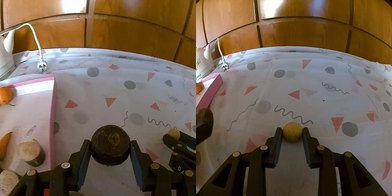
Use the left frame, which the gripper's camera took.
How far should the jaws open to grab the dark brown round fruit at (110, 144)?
37 millimeters.
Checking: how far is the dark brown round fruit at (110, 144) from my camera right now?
107 millimeters.
